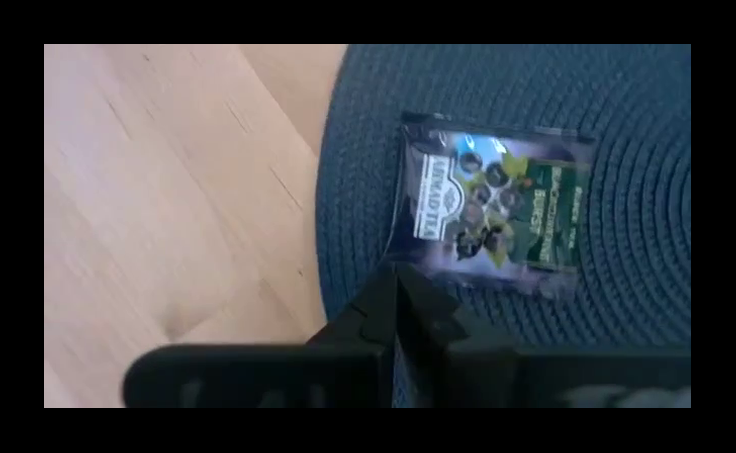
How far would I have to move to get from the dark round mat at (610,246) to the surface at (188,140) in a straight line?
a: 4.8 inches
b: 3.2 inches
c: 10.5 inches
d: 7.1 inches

d

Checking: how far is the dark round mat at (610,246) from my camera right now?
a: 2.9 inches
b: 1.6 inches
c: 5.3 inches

c

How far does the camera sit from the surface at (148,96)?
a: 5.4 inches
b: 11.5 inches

a

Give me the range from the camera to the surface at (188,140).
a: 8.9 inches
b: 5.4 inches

b

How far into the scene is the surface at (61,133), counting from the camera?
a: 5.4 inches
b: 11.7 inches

a

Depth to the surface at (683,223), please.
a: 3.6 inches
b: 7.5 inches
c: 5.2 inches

c

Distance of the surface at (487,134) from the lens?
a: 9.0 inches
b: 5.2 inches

b

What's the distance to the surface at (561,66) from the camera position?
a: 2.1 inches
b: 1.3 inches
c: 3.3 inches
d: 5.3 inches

d

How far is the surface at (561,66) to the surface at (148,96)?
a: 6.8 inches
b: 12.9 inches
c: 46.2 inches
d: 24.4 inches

a

